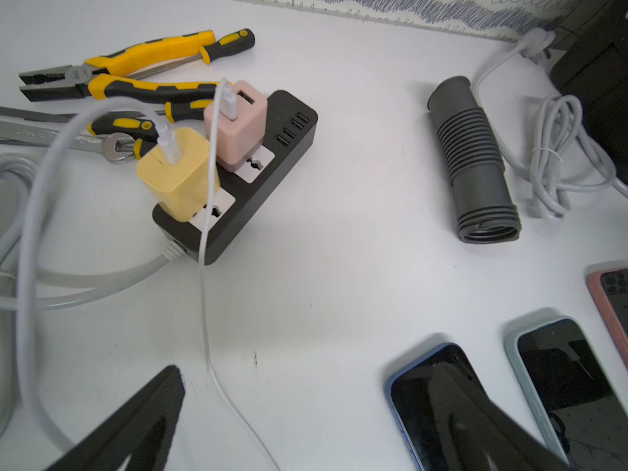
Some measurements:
In camera coordinates, the spot at (268, 24) has a depth of 0.313 m.
The camera depth at the spot at (68, 369) is 0.164 m.
By my estimate, the spot at (548, 77) is 0.372 m from the camera.
The distance between the lens and the spot at (565, 388) is 0.208 m.
The spot at (165, 313) appears at a camera distance of 0.185 m.
The Euclidean distance from the spot at (165, 313) to the spot at (268, 24) measures 0.322 m.
The camera is separated from the spot at (130, 144) by 0.217 m.
